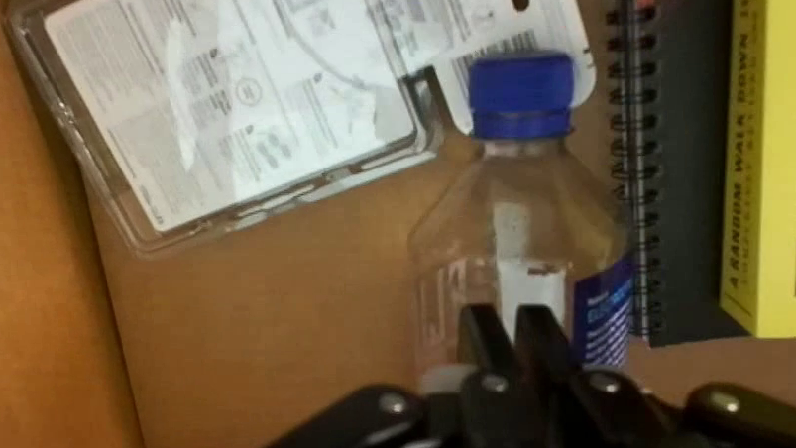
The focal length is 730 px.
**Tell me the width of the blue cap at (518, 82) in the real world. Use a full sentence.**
The width across the blue cap at (518, 82) works out to 1.2 in.

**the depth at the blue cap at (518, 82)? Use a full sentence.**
The blue cap at (518, 82) has a depth from the camera of 8.0 in.

